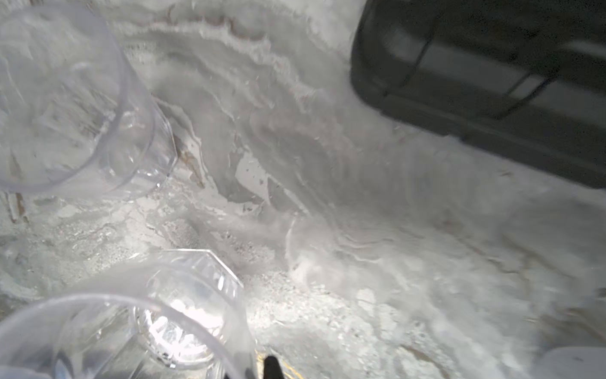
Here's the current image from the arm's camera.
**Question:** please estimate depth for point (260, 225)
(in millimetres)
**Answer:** Point (260, 225) sits about 200 mm away.

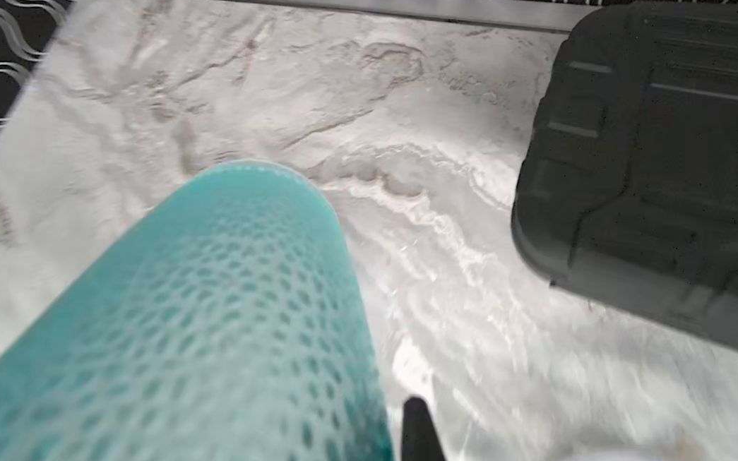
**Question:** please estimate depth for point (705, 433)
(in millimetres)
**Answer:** Point (705, 433) sits about 230 mm away.

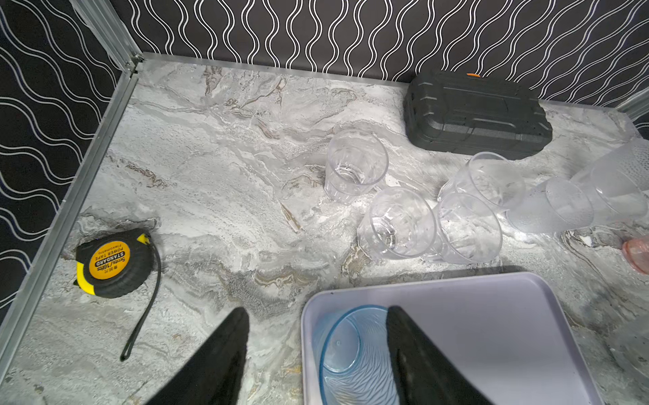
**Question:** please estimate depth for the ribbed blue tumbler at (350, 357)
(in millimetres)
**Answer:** The ribbed blue tumbler at (350, 357) sits about 278 mm away.

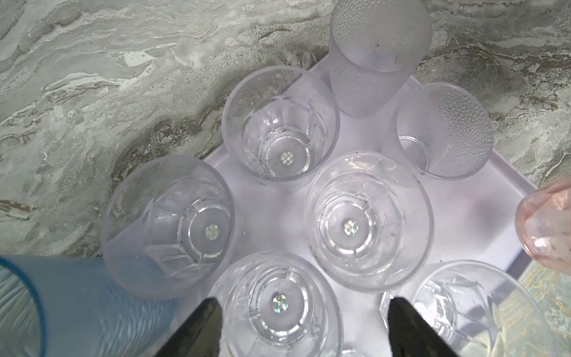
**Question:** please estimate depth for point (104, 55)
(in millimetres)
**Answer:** Point (104, 55) sits about 322 mm away.

